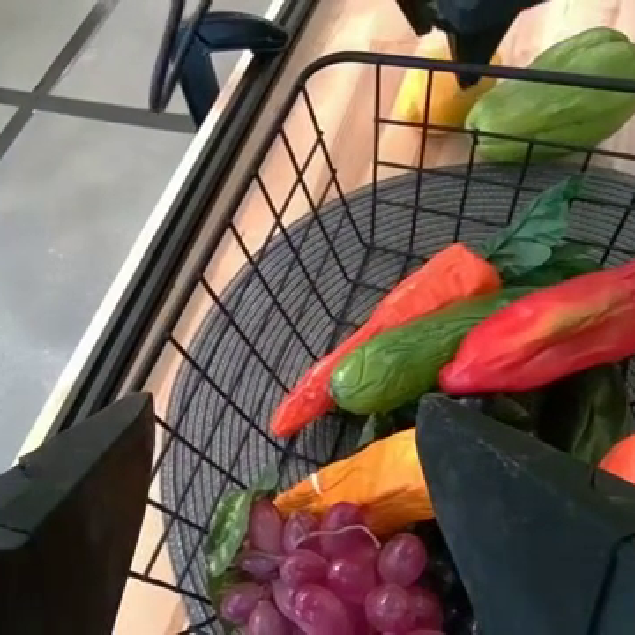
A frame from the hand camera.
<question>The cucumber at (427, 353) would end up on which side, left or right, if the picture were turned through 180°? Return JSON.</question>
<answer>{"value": "left"}</answer>
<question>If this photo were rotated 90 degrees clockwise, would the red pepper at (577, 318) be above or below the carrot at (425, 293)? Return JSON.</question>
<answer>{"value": "below"}</answer>
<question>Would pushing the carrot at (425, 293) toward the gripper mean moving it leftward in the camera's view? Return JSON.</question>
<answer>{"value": "yes"}</answer>
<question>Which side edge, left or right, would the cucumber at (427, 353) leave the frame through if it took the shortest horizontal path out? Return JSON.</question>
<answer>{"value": "right"}</answer>
